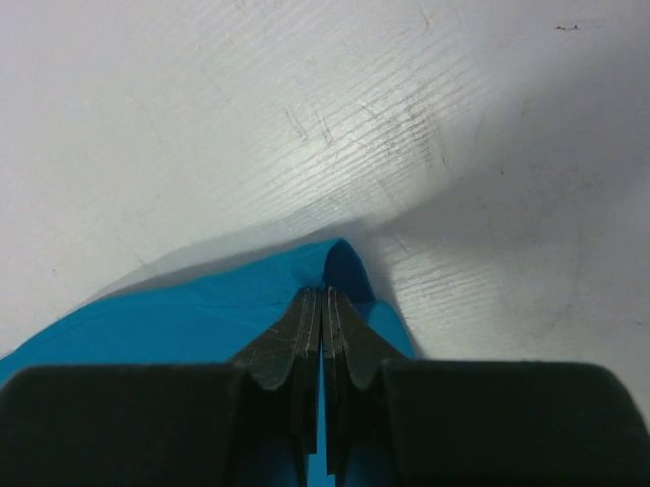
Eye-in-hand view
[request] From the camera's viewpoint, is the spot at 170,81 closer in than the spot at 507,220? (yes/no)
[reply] no
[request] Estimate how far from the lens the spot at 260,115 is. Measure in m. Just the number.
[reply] 0.169
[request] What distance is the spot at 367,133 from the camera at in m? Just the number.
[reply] 0.156
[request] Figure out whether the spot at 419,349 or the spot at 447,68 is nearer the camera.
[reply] spot at 447,68
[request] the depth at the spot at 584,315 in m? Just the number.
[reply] 0.151
